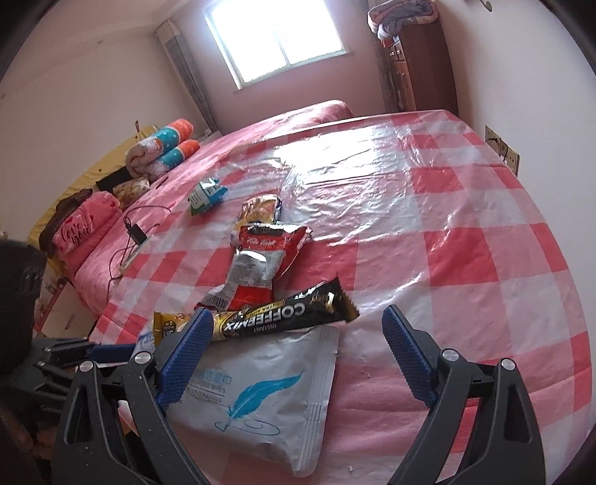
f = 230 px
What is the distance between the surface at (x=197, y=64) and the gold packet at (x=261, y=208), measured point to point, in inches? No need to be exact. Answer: I'd say 130 inches.
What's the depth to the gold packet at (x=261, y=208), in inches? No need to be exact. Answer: That's 11 inches.
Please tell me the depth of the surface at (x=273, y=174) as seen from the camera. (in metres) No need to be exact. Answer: About 0.37 metres.
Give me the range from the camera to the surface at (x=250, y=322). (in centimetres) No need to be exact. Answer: Its depth is about 14 centimetres.
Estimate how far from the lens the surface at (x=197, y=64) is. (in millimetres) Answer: It's about 2120 millimetres away.
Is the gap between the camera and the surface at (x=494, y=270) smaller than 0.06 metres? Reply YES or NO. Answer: NO
